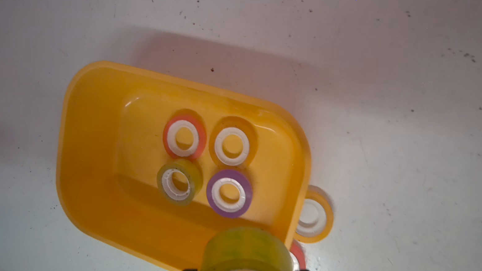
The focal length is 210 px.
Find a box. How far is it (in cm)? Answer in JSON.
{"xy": [91, 158], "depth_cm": 26.5}
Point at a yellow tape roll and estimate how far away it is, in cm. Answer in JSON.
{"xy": [242, 251], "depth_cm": 8.6}
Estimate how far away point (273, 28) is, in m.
0.22
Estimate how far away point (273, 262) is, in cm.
8.6
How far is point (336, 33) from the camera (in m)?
0.21
